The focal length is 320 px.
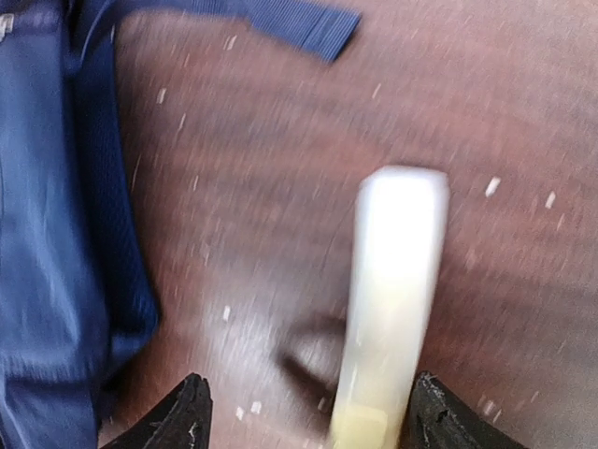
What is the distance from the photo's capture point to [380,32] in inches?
4.15

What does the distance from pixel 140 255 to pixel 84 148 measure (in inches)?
2.60

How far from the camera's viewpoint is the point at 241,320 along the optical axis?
0.119 metres

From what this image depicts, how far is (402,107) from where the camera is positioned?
0.101 metres

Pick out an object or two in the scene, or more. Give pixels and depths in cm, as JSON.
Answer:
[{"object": "loose bag strap", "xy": [280, 19], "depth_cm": 12.1}, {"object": "pale yellow stick", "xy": [392, 290], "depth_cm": 8.6}]

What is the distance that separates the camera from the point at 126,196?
0.450ft

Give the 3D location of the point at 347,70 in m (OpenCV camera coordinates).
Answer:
(0.016, -0.057, 0.109)

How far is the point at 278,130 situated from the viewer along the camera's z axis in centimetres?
11.8

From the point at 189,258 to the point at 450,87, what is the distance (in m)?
0.123

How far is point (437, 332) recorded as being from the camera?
9.2cm

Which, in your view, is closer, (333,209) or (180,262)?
(333,209)

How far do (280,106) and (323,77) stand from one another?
0.067ft

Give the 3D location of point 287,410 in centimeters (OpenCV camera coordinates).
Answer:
(-0.6, 7.3, 10.9)

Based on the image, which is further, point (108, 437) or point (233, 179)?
point (108, 437)

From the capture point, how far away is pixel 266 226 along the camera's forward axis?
0.117 m

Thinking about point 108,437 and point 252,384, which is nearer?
point 252,384

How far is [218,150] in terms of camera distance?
128 millimetres
